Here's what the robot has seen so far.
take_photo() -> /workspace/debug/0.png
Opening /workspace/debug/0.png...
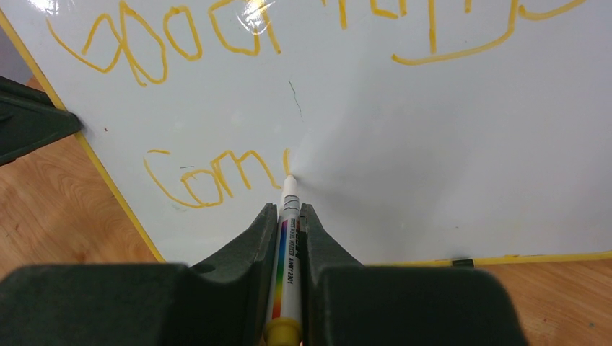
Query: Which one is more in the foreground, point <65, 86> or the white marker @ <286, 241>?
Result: white marker @ <286, 241>
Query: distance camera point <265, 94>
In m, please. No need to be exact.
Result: 0.18
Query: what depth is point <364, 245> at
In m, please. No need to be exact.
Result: 0.22
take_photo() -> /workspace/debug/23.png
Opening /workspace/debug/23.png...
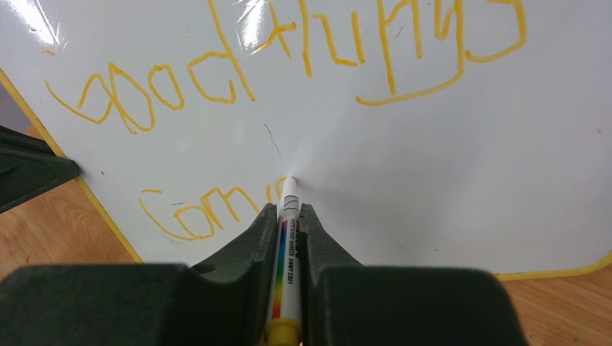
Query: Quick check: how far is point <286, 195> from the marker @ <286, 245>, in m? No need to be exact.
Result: 0.05
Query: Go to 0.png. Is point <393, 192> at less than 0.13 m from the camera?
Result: no
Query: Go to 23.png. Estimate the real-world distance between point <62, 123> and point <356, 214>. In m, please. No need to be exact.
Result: 0.20
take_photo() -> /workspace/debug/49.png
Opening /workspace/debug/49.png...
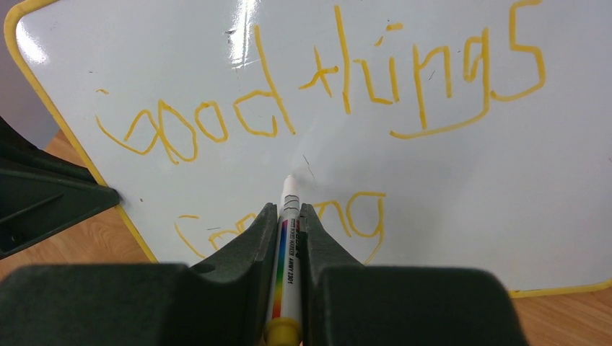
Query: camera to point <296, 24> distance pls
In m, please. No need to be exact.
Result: 0.16
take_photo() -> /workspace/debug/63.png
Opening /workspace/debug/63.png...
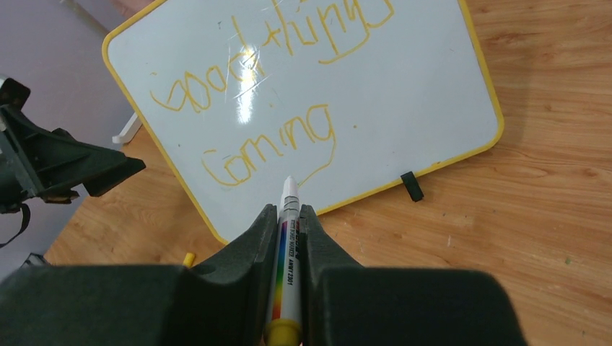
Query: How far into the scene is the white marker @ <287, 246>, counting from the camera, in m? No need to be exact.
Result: 0.11
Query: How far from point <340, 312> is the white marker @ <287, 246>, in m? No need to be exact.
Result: 0.08
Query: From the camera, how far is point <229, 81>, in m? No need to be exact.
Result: 0.32
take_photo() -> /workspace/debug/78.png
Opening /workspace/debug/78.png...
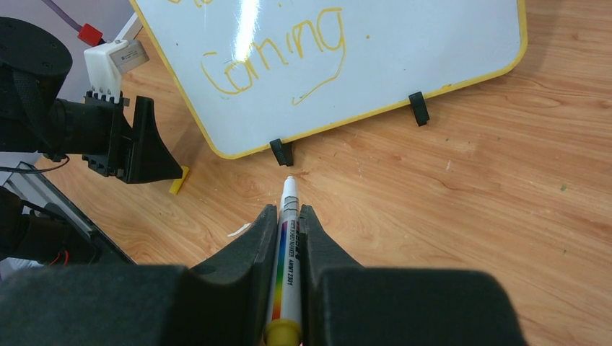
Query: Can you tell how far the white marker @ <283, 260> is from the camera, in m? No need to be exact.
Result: 0.10
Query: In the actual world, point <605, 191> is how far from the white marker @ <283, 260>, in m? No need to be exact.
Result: 0.29
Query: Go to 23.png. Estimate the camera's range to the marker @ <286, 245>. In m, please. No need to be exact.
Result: 0.11
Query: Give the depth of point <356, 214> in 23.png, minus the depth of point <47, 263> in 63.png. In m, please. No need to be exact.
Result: -0.43
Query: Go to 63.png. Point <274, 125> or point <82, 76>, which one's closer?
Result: point <274, 125>
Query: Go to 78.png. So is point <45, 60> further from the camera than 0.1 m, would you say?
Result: yes
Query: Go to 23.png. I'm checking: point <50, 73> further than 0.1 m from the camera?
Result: yes
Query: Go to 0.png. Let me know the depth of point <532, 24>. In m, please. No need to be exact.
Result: 0.14
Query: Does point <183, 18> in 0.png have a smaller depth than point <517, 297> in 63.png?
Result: yes
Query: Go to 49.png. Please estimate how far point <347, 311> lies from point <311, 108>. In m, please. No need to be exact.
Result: 0.16
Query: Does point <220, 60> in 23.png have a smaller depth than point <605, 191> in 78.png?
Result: yes
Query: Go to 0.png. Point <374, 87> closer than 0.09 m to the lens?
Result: no
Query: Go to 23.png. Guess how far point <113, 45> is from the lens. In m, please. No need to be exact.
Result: 0.17
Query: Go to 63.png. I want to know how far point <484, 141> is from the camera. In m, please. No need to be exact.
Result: 0.31
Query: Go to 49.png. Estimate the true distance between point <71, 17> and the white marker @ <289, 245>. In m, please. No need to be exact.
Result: 0.18
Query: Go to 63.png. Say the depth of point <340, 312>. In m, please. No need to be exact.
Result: 0.03
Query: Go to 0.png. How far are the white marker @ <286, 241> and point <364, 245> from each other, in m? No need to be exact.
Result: 0.13
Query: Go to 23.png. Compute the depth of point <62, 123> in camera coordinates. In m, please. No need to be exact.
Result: 0.20
